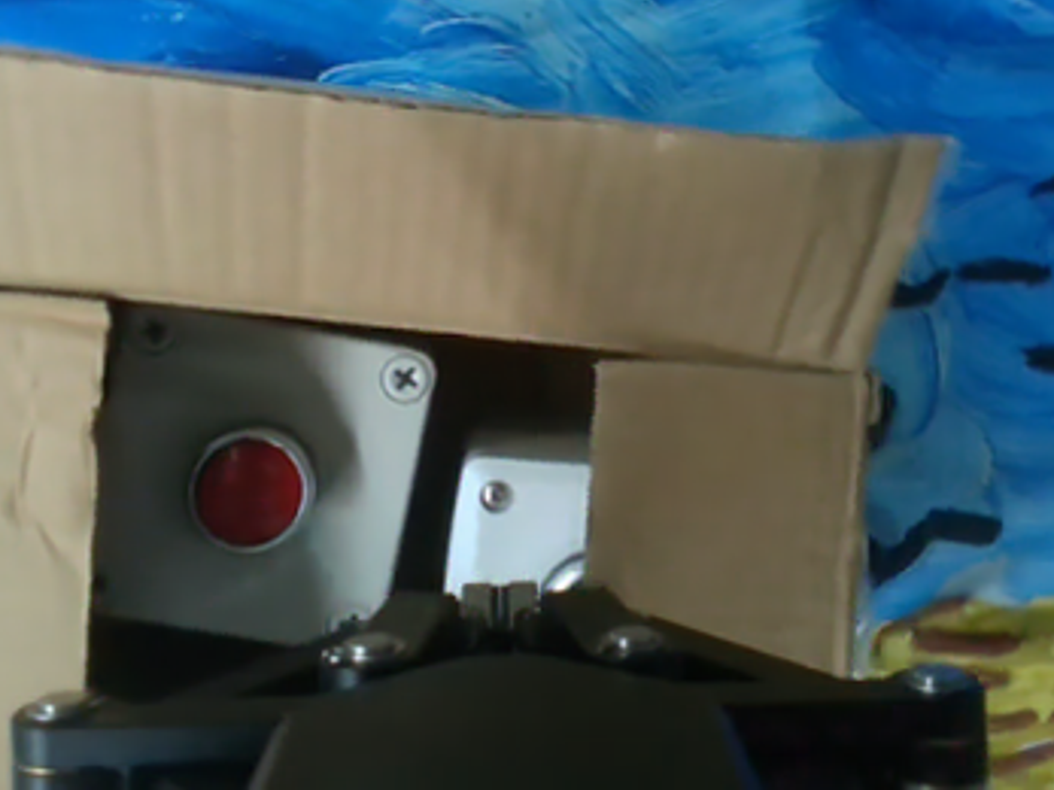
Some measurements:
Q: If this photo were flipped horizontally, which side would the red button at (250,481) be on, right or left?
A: right
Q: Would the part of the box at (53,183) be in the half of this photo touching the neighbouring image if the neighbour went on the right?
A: no
